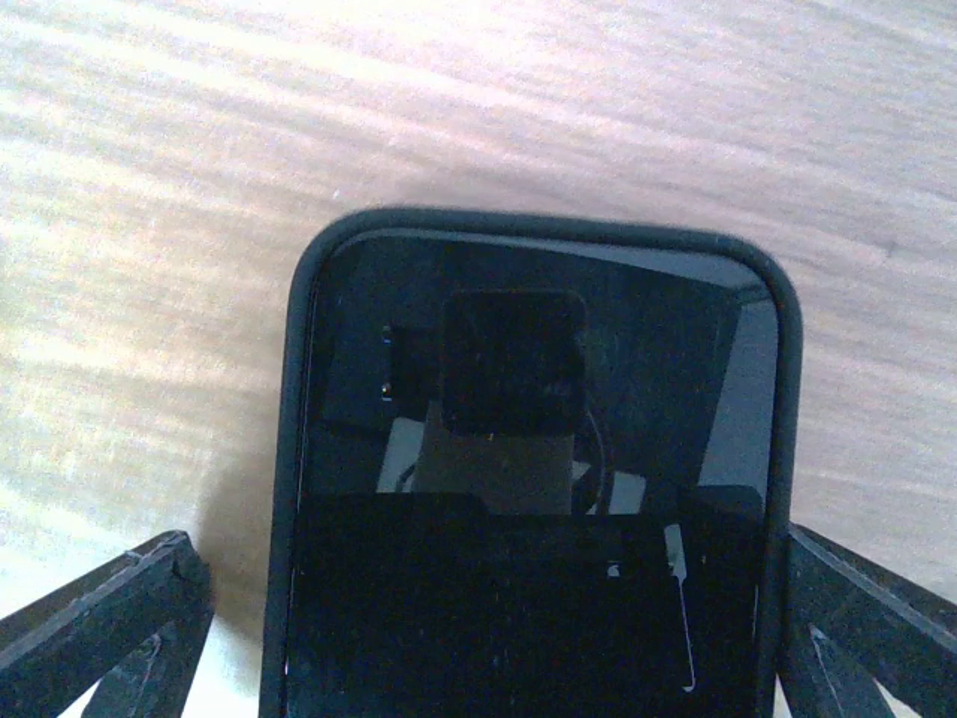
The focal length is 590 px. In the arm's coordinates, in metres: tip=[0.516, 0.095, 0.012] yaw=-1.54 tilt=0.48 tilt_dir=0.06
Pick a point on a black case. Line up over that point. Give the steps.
Black case: pixel (437, 220)
Spot straight below the gripper: (483, 562)
Gap right in the picture ≈ -0.006 m
Gap up in the picture ≈ 0.054 m
Picture right, in the arm's axes = (cos(yaw), sin(yaw)) = (cos(-1.54), sin(-1.54)) = (0.031, -1.000)
Picture up, in the arm's axes = (-sin(yaw), cos(yaw)) = (1.000, 0.031)
Move = gap right × picture right + gap up × picture up = -0.006 × (0.031, -1.000) + 0.054 × (1.000, 0.031) = (0.054, 0.008) m
Goal = tip + move = (0.516, 0.095) + (0.054, 0.008) = (0.570, 0.103) m
Distance to move = √(0.054² + 0.008²) = 0.055 m
Lined up before moving (within 0.02 m)? 0.055 ≥ 0.02, so no
